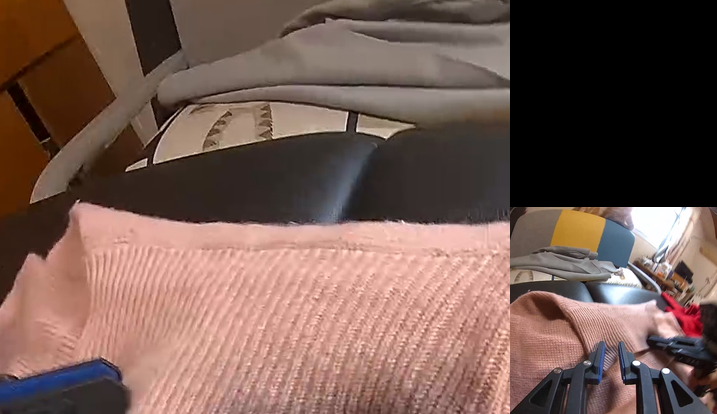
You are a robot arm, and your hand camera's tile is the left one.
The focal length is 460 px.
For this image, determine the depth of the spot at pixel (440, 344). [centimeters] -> approximately 10.7 centimeters
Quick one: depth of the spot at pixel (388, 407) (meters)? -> approximately 0.103 meters
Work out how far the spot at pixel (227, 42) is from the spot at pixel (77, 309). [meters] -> approximately 0.789 meters
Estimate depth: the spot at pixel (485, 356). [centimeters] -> approximately 9.7 centimeters
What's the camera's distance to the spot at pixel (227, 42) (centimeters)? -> approximately 90.0 centimeters
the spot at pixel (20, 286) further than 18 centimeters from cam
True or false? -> true
